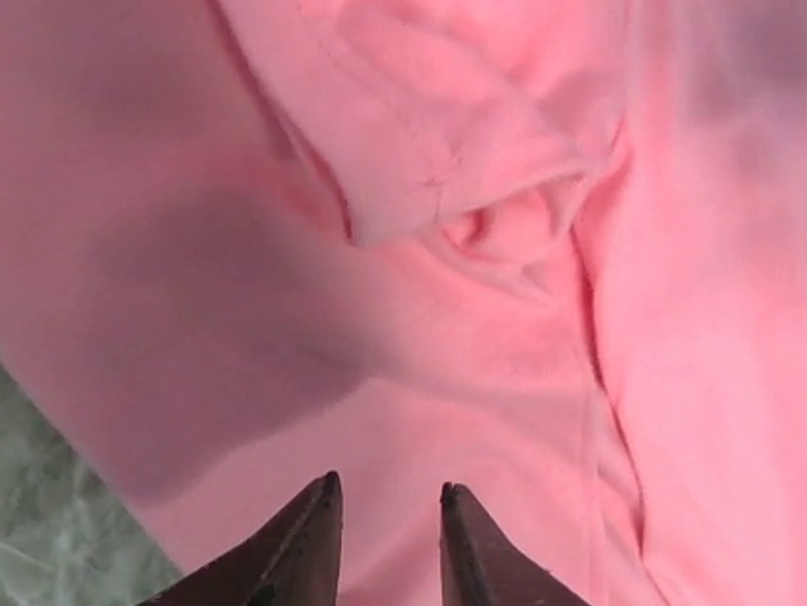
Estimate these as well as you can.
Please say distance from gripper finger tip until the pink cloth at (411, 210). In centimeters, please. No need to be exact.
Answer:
approx. 6 cm
